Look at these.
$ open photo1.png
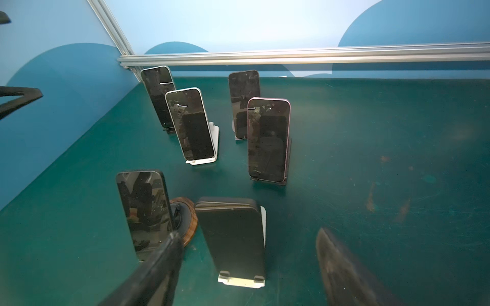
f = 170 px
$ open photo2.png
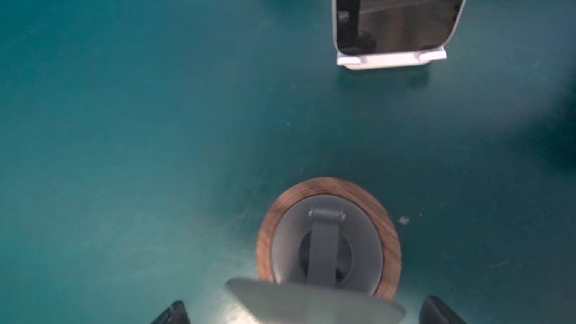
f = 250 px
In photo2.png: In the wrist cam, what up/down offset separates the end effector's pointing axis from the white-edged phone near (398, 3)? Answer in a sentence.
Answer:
That's 10.0 cm up, gripper frame.
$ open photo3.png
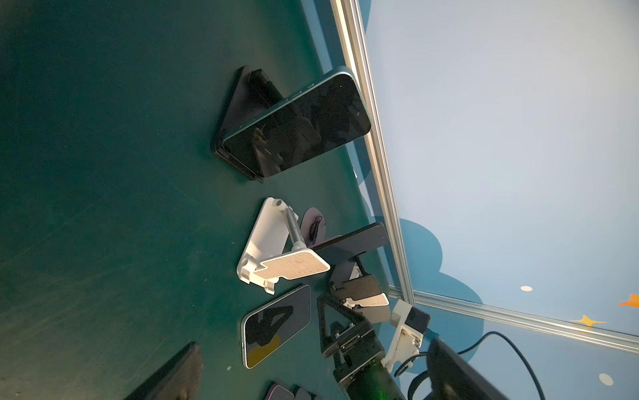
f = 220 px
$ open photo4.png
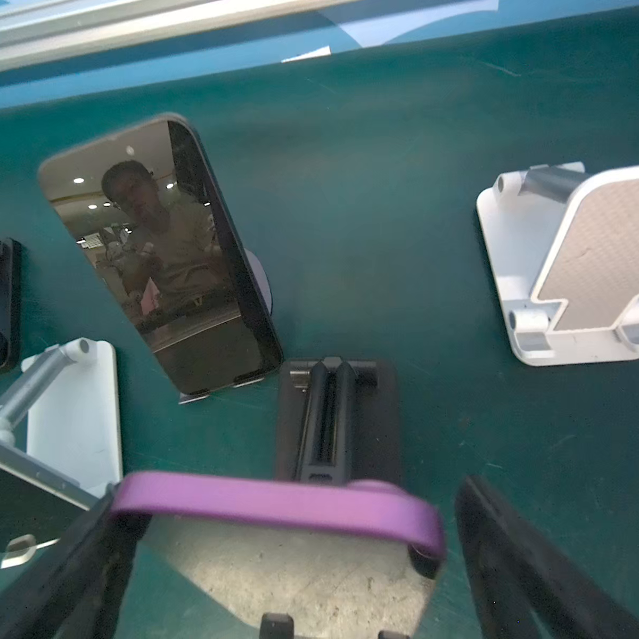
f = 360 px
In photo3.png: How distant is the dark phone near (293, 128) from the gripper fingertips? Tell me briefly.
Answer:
About 18.0 cm.
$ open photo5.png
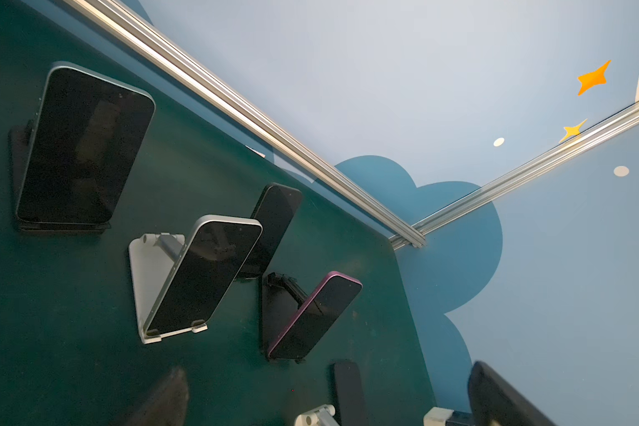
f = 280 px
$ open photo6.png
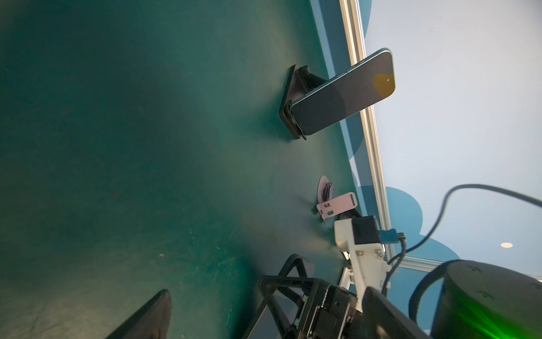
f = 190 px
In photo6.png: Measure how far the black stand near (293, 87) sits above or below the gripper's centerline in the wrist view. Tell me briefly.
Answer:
Estimate: 8.3 cm up.
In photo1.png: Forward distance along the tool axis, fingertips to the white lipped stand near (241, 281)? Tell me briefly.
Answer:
7.7 cm in the pointing direction.
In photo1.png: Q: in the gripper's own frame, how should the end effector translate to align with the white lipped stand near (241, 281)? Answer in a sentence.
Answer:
Go 0.5 cm to the left and 20.1 cm down.
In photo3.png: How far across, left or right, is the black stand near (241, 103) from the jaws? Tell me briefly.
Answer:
8.3 cm to the left, approximately.
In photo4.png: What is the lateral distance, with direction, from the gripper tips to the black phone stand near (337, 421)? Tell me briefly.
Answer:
Looks like 2.4 cm to the right.
